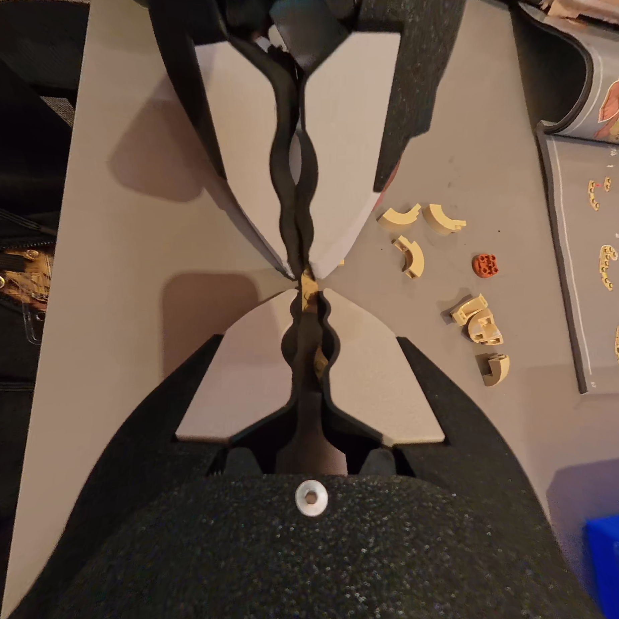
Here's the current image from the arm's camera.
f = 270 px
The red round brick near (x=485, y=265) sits 6.8 inches from the camera.
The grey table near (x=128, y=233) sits 5.6 inches from the camera.
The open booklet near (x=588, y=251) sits 7.4 inches from the camera.
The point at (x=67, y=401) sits 4.9 inches from the camera.
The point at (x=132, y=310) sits 5.3 inches from the camera.
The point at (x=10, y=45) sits 9.9 inches from the camera.
